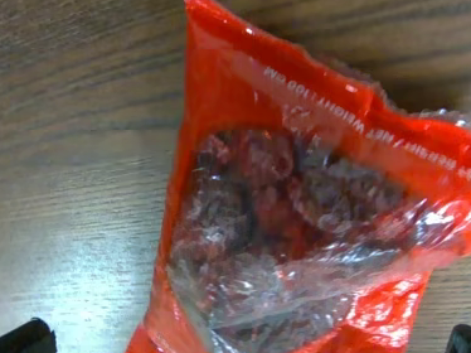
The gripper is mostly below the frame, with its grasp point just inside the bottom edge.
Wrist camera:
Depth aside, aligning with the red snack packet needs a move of 22 mm right and 29 mm up.
